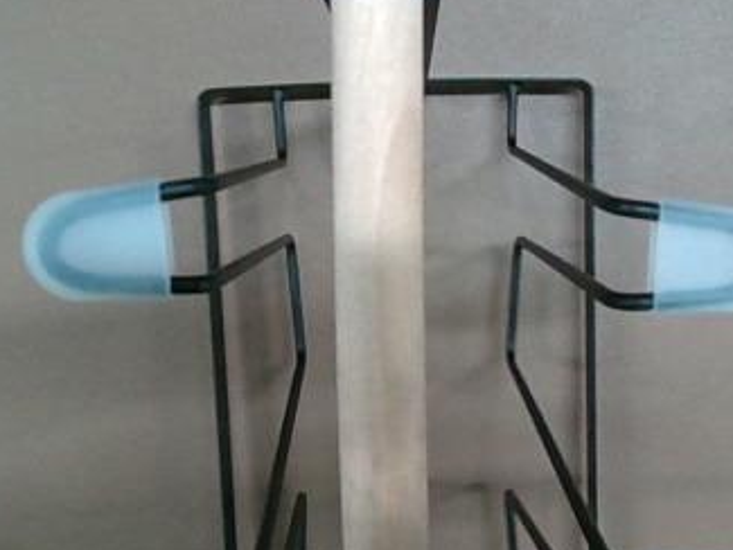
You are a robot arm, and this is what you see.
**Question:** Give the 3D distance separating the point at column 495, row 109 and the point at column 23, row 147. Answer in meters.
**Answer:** About 0.164 m.

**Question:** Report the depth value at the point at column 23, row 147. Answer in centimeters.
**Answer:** About 31.4 cm.

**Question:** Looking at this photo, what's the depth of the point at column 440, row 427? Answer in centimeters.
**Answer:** About 31.6 cm.

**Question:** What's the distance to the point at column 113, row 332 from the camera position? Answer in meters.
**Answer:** About 0.320 m.

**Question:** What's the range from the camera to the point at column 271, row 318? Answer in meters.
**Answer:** About 0.316 m.

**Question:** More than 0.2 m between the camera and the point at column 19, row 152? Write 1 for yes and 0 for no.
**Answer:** 1

